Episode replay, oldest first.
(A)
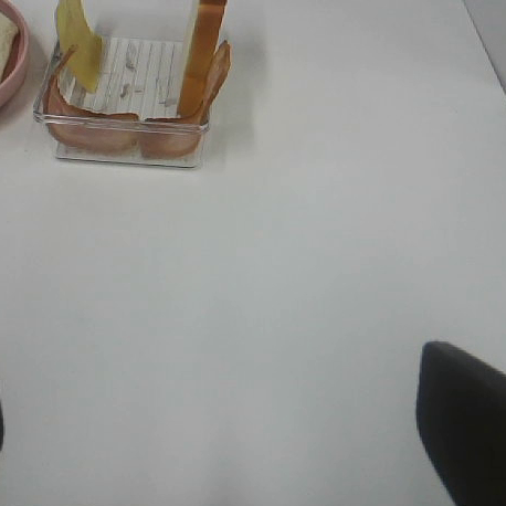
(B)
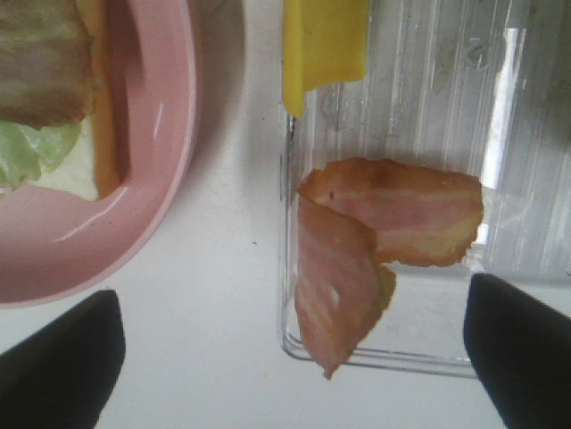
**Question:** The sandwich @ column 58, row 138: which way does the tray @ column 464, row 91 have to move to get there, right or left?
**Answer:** left

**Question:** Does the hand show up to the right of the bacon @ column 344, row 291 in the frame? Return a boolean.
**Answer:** false

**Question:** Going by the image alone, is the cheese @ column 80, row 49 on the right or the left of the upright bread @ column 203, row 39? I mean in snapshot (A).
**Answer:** left

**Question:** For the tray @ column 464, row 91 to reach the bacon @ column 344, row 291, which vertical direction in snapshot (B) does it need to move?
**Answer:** down

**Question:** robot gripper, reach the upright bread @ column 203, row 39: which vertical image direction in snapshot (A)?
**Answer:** up

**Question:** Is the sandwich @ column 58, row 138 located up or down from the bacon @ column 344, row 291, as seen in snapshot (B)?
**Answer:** up

